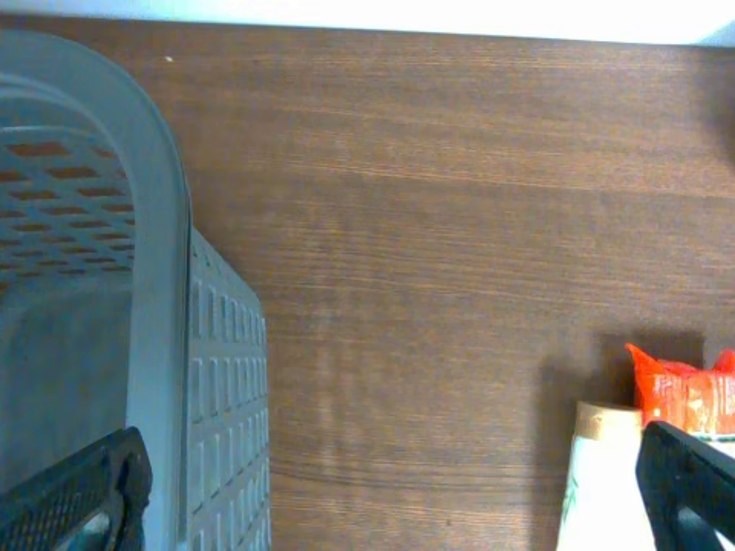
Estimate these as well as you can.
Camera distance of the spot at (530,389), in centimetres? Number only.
41
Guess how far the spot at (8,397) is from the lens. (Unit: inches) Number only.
16
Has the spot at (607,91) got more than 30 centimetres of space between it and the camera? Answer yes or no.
yes
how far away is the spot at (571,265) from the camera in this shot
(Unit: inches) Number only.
17
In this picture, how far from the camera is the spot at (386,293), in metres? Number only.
0.44
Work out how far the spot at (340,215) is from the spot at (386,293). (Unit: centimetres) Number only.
8
